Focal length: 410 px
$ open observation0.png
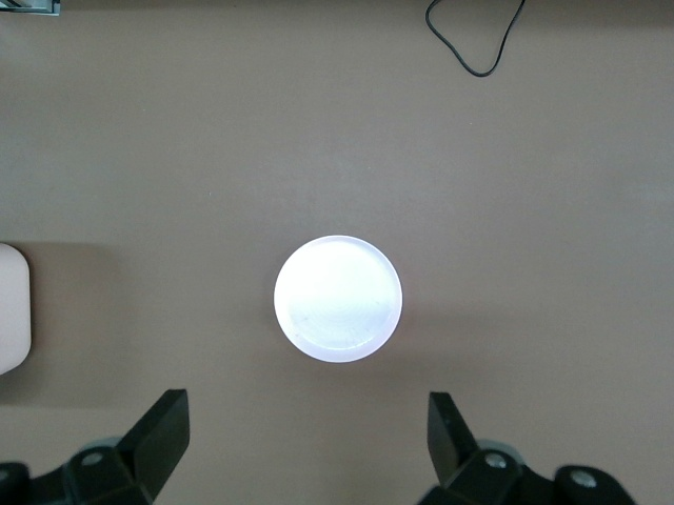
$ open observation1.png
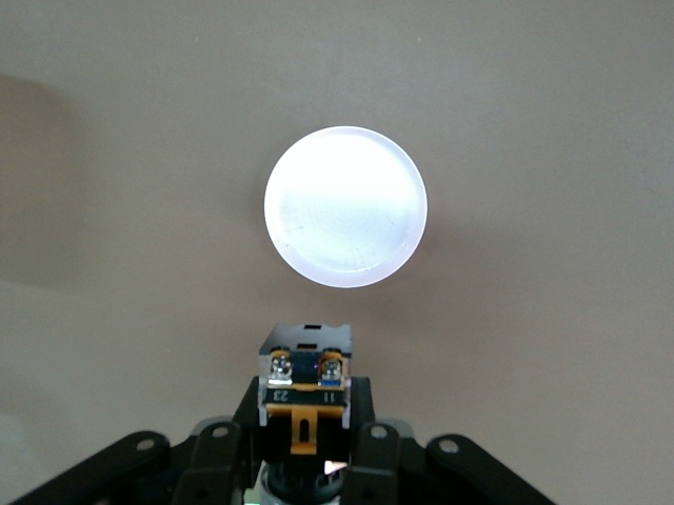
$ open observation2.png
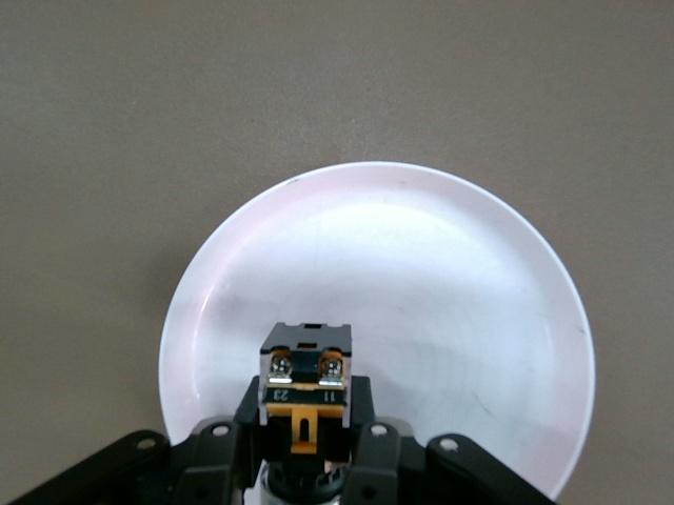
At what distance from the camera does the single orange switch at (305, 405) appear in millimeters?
~118 mm
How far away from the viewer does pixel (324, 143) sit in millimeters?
~187 mm
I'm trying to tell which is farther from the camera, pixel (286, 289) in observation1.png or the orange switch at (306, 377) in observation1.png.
pixel (286, 289) in observation1.png
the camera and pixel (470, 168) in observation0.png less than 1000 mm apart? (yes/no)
yes
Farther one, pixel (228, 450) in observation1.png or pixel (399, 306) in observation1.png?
pixel (399, 306) in observation1.png
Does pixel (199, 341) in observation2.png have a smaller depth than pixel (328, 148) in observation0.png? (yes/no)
yes
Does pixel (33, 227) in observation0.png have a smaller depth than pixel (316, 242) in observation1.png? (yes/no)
no
